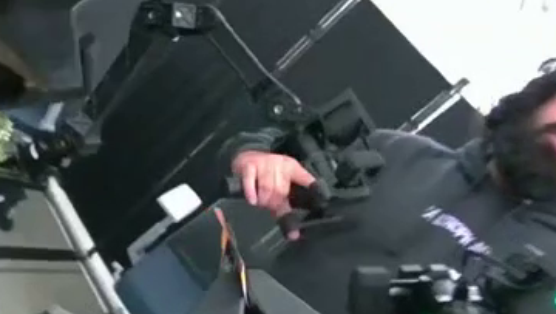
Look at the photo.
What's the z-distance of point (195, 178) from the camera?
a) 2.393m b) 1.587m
a)
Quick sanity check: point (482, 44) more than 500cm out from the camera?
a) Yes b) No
b)
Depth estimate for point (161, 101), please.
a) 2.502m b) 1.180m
a)
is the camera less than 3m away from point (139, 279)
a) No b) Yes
b)
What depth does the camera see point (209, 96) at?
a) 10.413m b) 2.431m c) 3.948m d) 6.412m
b)
